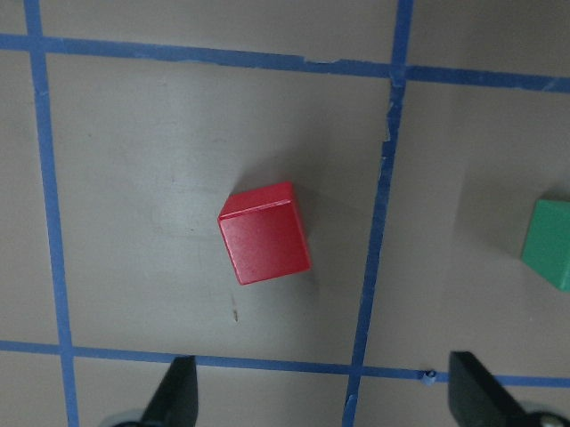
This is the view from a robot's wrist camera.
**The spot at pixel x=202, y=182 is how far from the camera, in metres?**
0.298 metres

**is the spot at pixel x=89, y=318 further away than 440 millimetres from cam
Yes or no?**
No

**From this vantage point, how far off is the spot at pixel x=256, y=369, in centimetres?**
35.0 centimetres

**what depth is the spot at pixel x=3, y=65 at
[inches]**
10.7 inches

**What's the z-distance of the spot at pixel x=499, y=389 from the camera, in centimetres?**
11.8 centimetres

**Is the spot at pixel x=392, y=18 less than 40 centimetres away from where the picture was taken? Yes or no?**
Yes

